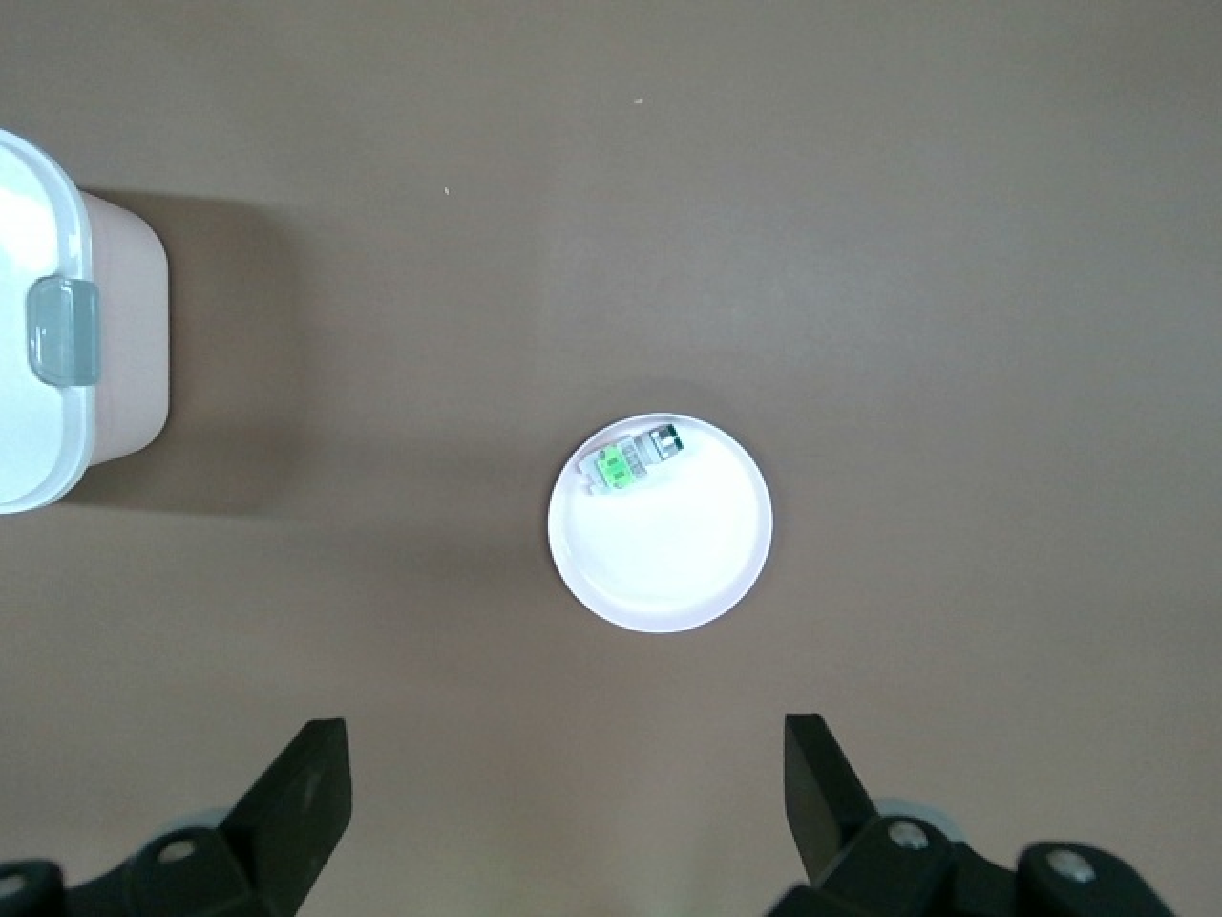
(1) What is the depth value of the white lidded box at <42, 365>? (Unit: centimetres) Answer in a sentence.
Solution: The white lidded box at <42, 365> lies at roughly 45.1 centimetres from the camera.
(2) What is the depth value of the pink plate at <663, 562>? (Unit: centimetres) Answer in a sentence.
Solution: The pink plate at <663, 562> lies at roughly 62.8 centimetres from the camera.
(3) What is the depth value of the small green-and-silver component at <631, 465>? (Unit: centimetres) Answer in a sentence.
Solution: The small green-and-silver component at <631, 465> lies at roughly 59.0 centimetres from the camera.
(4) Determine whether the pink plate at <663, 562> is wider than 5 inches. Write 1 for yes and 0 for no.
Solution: 1
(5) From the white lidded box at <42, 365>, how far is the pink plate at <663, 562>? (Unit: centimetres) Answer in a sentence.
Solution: A string stretched from the white lidded box at <42, 365> to the pink plate at <663, 562> would measure 45.5 centimetres.
